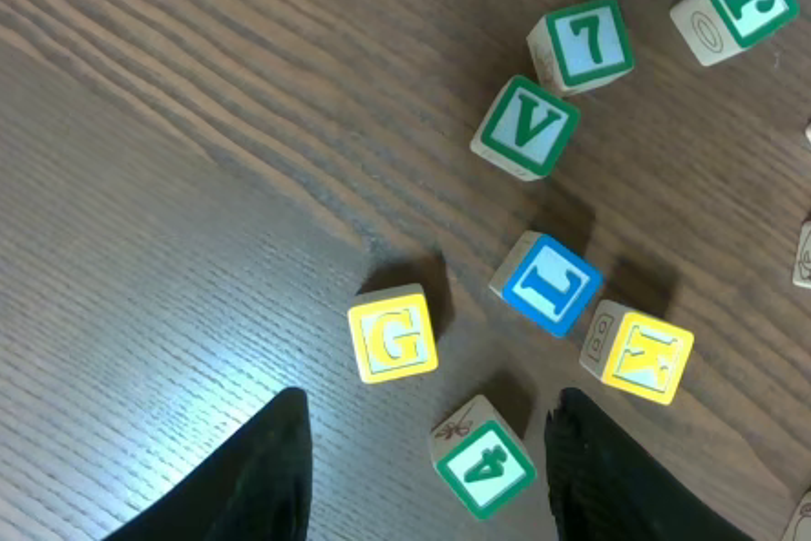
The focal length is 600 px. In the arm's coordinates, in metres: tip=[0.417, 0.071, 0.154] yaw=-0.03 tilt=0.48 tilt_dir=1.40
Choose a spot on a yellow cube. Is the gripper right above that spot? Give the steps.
Yellow cube: at (389, 320)
Where the gripper would land: (396, 307)
Offset right in the picture ≈ -0.003 m
Offset up in the picture ≈ -0.005 m
Picture right, in the arm's axes = (cos(yaw), sin(yaw)) = (cos(-0.03), sin(-0.03)) = (1.000, -0.030)
Picture up, in the arm's axes = (-sin(yaw), cos(yaw)) = (0.030, 1.000)
Move = offset right · picture right + offset up · picture up = -0.003 · (1.000, -0.030) + (-0.005) · (0.030, 1.000) = (-0.003, -0.005) m
Goal = tip + move = (0.417, 0.071) + (-0.003, -0.005) = (0.414, 0.066) m
Length of the move = √((-0.003)² + (-0.005)²) = 0.006 m
Lined up (within 0.02 m)? 0.006 < 0.02, so yes
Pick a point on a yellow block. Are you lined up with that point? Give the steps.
Yellow block: at (653, 342)
Where the gripper would land: (396, 307)
Offset right in the picture ≈ 0.099 m
Offset up in the picture ≈ -0.013 m
Picture right, in the arm's axes = (cos(yaw), sin(yaw)) = (cos(-0.03), sin(-0.03)) = (1.000, -0.030)
Picture up, in the arm's axes = (-sin(yaw), cos(yaw)) = (0.030, 1.000)
Move = offset right · picture right + offset up · picture up = 0.099 · (1.000, -0.030) + (-0.013) · (0.030, 1.000) = (0.099, -0.016) m
Goal = tip + move = (0.417, 0.071) + (0.099, -0.016) = (0.516, 0.055) m
Length of the move = √(0.099² + (-0.016)²) = 0.100 m
Lined up (within 0.02 m)? 0.100 ≥ 0.02, so no
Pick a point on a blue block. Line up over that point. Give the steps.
Blue block: at (552, 286)
Where the gripper would land: (396, 307)
Offset right in the picture ≈ 0.060 m
Offset up in the picture ≈ 0.009 m
Picture right, in the arm's axes = (cos(yaw), sin(yaw)) = (cos(-0.03), sin(-0.03)) = (1.000, -0.030)
Picture up, in the arm's axes = (-sin(yaw), cos(yaw)) = (0.030, 1.000)
Move = offset right · picture right + offset up · picture up = 0.060 · (1.000, -0.030) + 0.009 · (0.030, 1.000) = (0.060, 0.007) m
Goal = tip + move = (0.417, 0.071) + (0.060, 0.007) = (0.477, 0.078) m
Length of the move = √(0.060² + 0.007²) = 0.060 m
Lined up already (within 0.02 m)? 0.060 ≥ 0.02, so no
